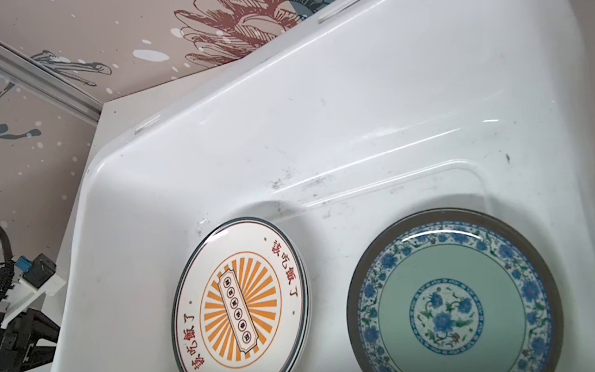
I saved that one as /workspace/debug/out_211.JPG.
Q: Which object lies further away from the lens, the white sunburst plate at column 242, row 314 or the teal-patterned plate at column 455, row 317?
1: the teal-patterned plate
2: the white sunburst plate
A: 2
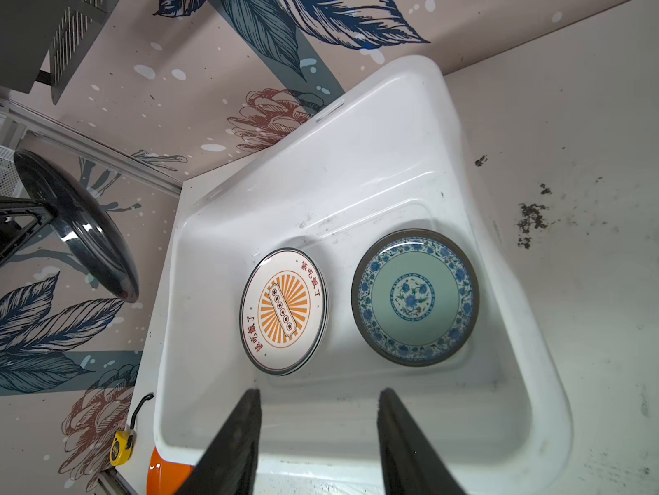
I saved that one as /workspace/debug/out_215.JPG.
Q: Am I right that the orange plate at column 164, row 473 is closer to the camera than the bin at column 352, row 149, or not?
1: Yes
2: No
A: 2
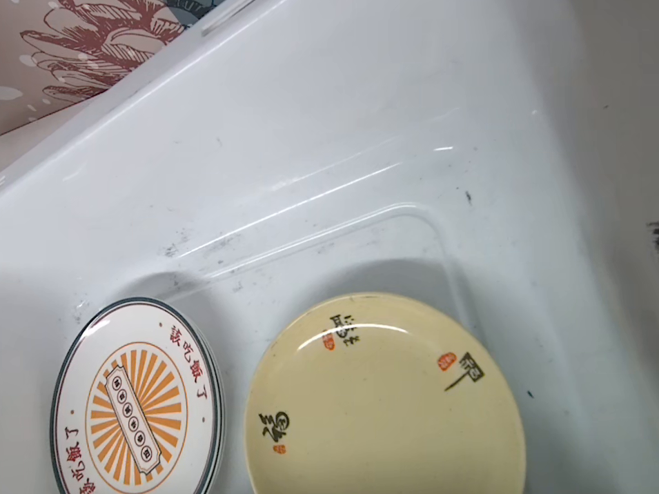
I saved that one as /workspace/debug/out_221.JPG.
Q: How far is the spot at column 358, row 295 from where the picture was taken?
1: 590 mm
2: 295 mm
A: 2
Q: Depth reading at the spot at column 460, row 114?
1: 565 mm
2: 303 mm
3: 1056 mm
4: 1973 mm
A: 2
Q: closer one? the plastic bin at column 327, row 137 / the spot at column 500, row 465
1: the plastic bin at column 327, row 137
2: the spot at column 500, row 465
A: 2
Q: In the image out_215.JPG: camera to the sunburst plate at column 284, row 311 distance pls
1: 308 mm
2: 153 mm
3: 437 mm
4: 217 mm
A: 3
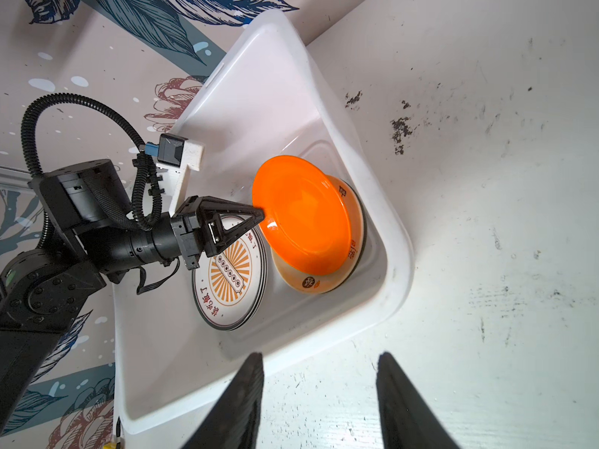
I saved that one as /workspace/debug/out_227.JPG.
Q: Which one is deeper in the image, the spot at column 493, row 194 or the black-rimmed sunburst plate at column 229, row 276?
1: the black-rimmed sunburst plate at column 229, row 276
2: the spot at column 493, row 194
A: 1
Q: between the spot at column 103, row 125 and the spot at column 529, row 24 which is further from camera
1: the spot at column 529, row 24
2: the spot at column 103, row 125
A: 2
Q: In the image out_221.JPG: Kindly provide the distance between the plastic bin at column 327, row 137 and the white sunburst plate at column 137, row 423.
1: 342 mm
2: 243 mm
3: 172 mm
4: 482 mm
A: 2
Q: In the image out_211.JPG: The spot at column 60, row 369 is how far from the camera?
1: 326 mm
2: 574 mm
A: 1
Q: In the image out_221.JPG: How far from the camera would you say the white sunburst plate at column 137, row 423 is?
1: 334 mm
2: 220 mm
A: 1
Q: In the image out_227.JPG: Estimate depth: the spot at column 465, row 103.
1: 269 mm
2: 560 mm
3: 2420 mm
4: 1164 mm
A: 1
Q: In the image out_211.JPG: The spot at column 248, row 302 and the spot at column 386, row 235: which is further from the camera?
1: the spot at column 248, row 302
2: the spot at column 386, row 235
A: 1
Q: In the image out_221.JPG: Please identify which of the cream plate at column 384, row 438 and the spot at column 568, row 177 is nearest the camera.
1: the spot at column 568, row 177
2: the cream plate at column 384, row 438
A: 1
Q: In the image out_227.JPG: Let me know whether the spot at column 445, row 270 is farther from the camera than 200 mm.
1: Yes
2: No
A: 1
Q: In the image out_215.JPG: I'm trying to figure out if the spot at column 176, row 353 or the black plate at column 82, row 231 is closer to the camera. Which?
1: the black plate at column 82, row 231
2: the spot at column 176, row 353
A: 1
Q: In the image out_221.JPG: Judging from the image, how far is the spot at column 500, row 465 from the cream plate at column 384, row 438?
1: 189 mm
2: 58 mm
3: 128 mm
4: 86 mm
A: 2
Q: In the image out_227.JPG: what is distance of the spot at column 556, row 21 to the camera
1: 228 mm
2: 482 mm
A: 1
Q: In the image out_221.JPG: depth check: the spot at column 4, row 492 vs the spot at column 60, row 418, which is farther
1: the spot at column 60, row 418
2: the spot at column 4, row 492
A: 1
